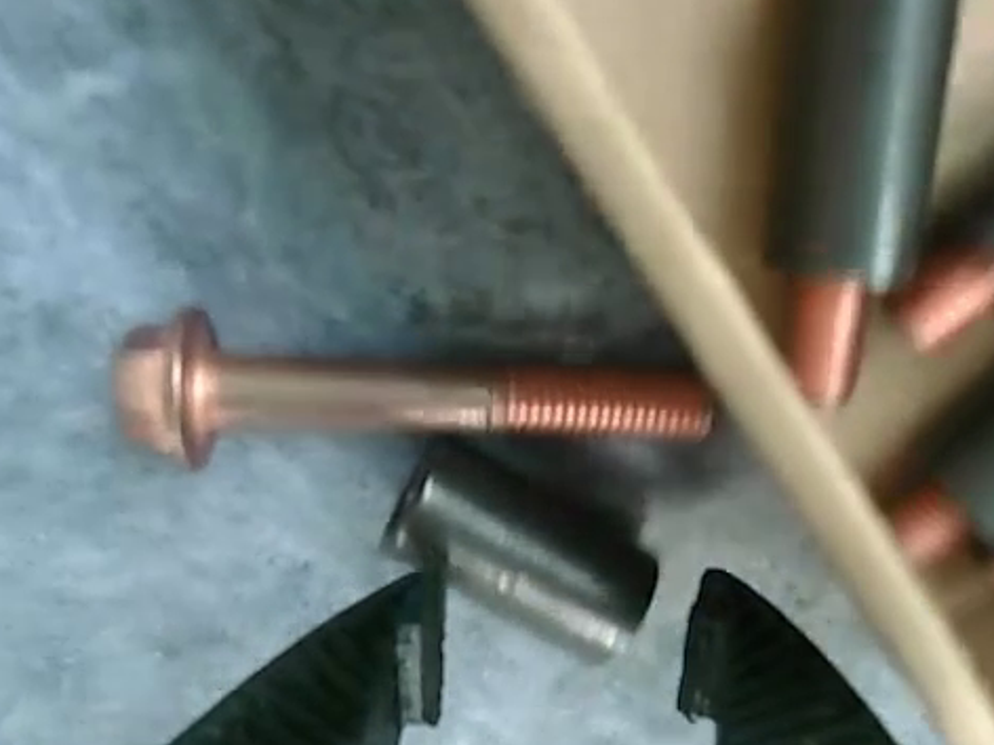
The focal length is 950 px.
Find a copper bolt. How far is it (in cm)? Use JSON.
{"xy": [184, 390], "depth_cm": 11.6}
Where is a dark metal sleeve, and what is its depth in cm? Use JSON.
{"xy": [881, 5], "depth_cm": 10.1}
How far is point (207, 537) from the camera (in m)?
0.132
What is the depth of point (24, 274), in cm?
11.9
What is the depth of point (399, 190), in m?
0.115
